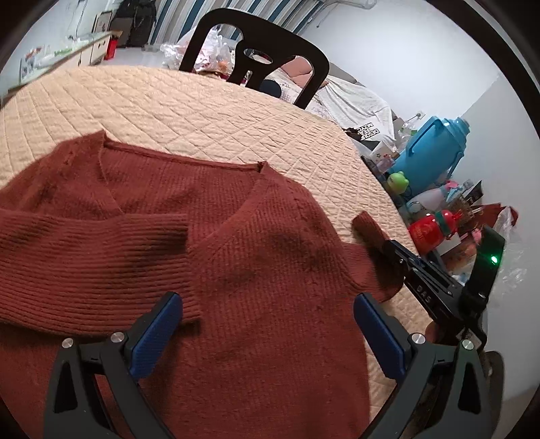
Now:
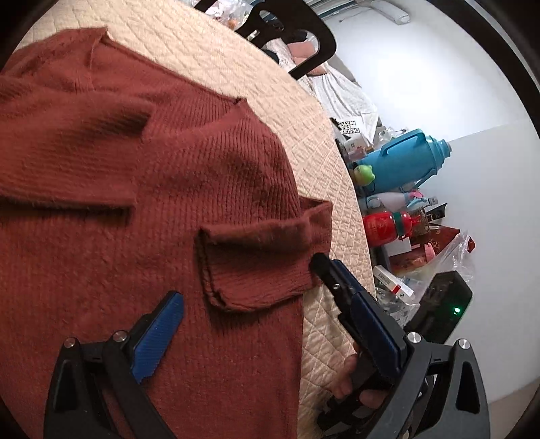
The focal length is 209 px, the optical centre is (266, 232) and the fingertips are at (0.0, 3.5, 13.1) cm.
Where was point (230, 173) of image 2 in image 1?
[276, 253]
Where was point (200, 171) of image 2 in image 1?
[249, 262]
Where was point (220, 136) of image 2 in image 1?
[256, 218]
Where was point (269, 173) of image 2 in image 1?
[312, 237]
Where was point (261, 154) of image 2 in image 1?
[299, 222]
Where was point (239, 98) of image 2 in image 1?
[260, 163]
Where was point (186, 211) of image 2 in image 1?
[247, 303]
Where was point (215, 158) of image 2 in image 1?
[258, 244]
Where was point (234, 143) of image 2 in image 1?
[270, 220]
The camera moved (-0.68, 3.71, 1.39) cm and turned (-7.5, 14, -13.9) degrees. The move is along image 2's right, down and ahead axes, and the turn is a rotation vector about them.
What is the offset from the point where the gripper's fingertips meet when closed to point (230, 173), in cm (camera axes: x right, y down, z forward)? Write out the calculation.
Match in image 1: (276, 253)
Lens distortion: small
With the camera's turn undone = (276, 253) rotated by (7.5, -14, 13.9) degrees = (223, 221)
Shift in y = 221 - 173 = 48 px
Pixels from centre = 221 - 232 = -11 px
Depth = (focal length * move down - pixels from centre * move ahead) / shift = (209 * 3.71 - (-11) * 1.39) / 48 = (775.39 - (-15.29)) / 48 = 790.68 / 48 = 16.5 cm
Right of the camera: about -2.9 cm
Down from the camera: about -4.8 cm
From the fingertips = (right, down, depth) - fingertips = (-2.9, -4.8, 16.5) - (0.0, 3.5, 13.1) = (-2.9, -8.3, 3.4) cm
Between the fingers? no
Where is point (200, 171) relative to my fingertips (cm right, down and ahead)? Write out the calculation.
Match in image 1: (249, 262)
Lens distortion: too large to triangulate
Depth by eye: about 13.4 cm
Right of the camera: about -4.5 cm
Down from the camera: about -4.2 cm
From the fingertips = (right, down, depth) - fingertips = (-4.5, -4.2, 13.4) - (0.0, 3.5, 13.1) = (-4.5, -7.7, 0.3) cm
Between the fingers? no
